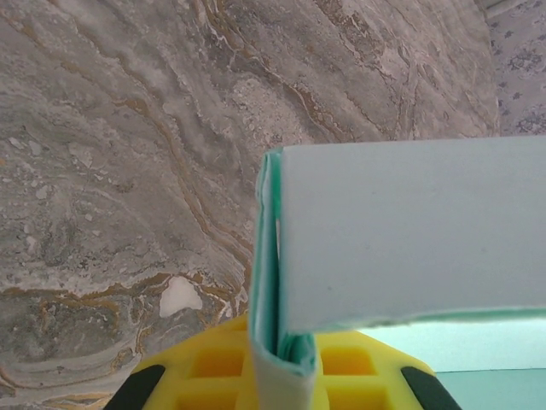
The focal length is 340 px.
Operator: How far away from the viewer does the surface at [217, 18] sit?
Robot: 0.189 metres.
Operator: How far away does the surface at [218, 210] sit from the point where this was shot?
Robot: 0.177 metres.
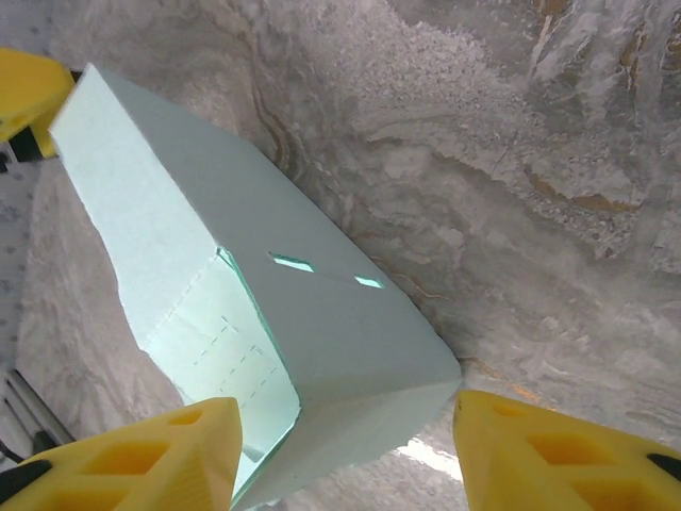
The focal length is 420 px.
Operator: How far away from the viewer does the surface at [7, 226] sit?
Robot: 0.627 metres.
Operator: How far away does the surface at [10, 125] sit from the point where this was shot?
Robot: 0.196 metres.
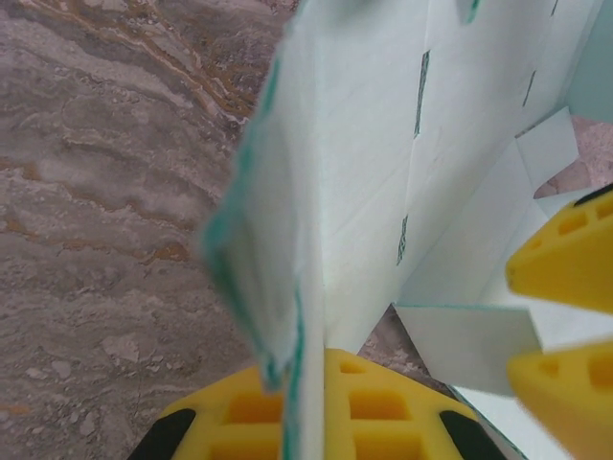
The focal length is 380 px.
Operator: How far away from the viewer does the surface at [206, 219] sit?
Robot: 0.140 metres.
Operator: How far away does the surface at [584, 354] sit from the point where this was shot?
Robot: 0.095 metres.
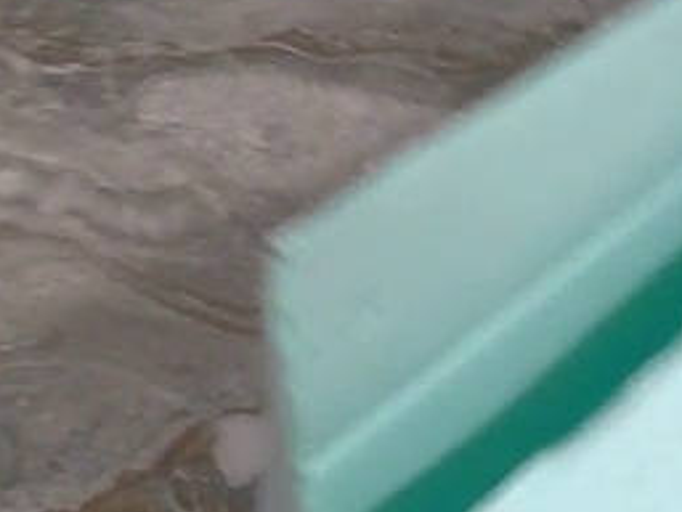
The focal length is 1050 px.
Operator: How far away from the viewer does the surface at [346, 494] sit?
Robot: 0.131 metres.
Operator: How far away does the surface at [30, 192] sit from the point where this was shot?
Robot: 0.285 metres.
